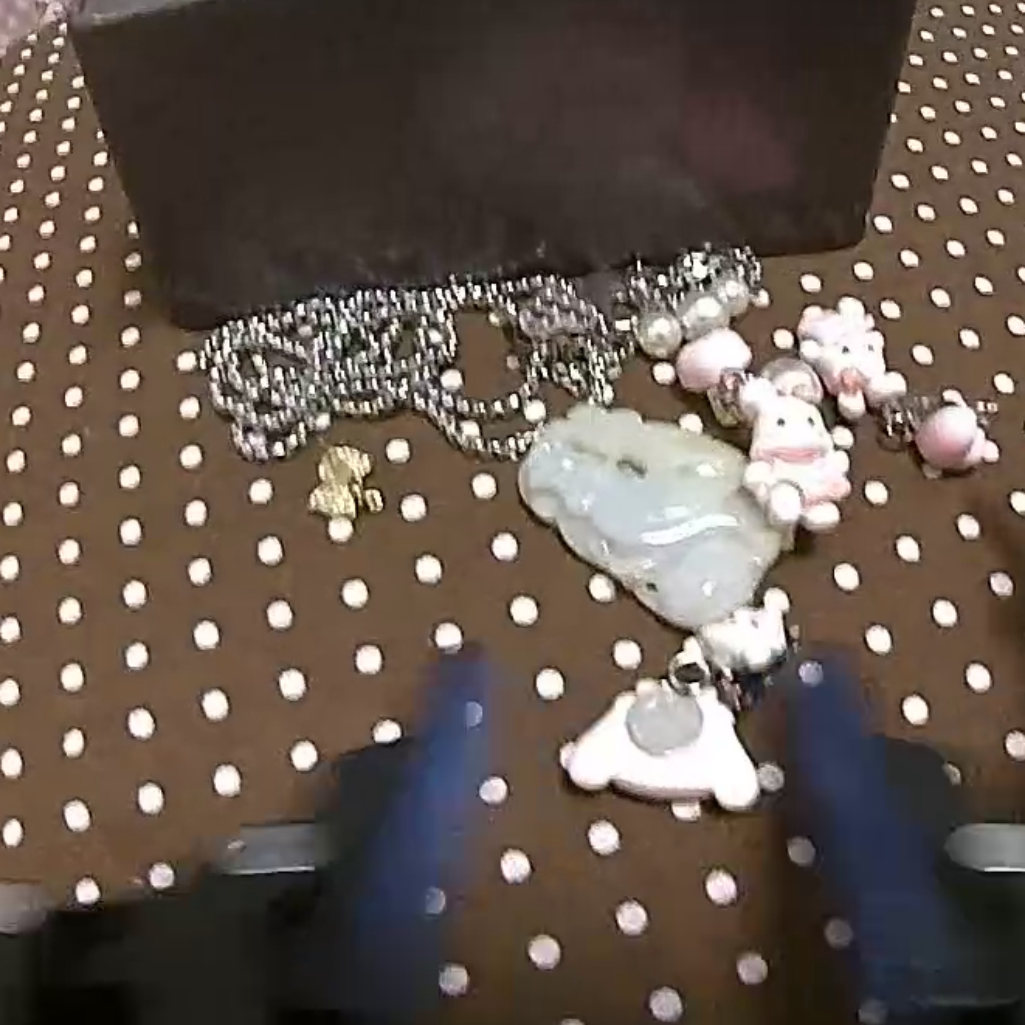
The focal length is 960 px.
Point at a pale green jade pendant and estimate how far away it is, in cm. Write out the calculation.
Position in the image: (655, 512)
Endpoints: (548, 423), (763, 582)
Size in pixels = √((763 - 548)² + (582 - 423)²) = 267 px
True size ≈ 4.2 cm
Depth = focal length · true size / size in pixels = 960 · 4.2 / 267 = 15.1 cm
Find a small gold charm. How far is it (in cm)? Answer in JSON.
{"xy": [345, 481], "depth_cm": 14.6}
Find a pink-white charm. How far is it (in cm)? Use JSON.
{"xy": [662, 752], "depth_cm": 12.1}
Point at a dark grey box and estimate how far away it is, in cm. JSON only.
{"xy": [484, 93], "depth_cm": 14.7}
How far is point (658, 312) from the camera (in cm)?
17.1
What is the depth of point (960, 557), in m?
0.145
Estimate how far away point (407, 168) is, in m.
0.155
